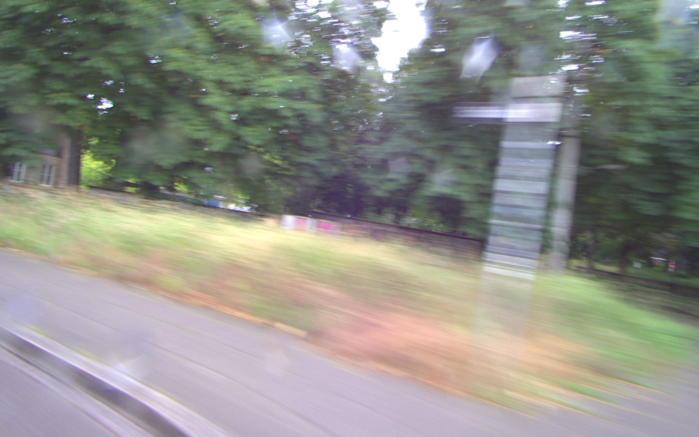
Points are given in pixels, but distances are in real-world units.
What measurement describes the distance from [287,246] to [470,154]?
7.26 m

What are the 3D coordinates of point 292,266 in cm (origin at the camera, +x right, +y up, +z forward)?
(-80, -66, 574)

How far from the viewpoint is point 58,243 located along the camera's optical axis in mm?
7977

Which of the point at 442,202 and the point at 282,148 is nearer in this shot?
the point at 282,148

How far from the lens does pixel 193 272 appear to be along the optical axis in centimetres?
633

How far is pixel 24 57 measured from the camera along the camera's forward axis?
10938 millimetres

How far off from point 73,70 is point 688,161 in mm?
18351

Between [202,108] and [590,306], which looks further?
[202,108]

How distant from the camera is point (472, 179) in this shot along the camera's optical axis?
11401mm

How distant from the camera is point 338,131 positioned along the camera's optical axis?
58.5ft

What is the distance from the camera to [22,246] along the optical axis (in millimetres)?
8332

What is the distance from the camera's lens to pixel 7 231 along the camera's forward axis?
8.88 meters

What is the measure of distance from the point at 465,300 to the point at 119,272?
207 inches

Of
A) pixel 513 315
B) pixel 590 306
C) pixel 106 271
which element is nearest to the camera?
pixel 513 315

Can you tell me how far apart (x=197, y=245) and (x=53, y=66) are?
8.20 m

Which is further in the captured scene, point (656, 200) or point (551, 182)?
point (656, 200)

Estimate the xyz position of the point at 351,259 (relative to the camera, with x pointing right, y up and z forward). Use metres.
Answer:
(0.04, -0.56, 5.74)

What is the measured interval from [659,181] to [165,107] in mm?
17776

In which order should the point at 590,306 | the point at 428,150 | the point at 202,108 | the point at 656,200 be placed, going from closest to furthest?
the point at 590,306 < the point at 428,150 < the point at 202,108 < the point at 656,200

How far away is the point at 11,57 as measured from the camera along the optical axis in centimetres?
1139

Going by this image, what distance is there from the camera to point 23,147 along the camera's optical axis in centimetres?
1209

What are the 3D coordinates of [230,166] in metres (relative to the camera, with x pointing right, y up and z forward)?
(-4.24, 1.80, 14.77)

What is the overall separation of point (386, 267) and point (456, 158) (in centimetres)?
672
